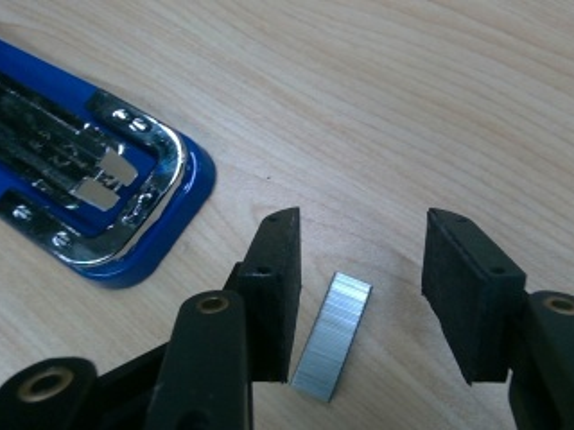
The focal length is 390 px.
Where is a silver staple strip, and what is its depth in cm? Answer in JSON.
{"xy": [336, 326], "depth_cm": 11.5}
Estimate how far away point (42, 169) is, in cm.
11.7
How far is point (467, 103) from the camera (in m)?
0.147
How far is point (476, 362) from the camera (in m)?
0.071
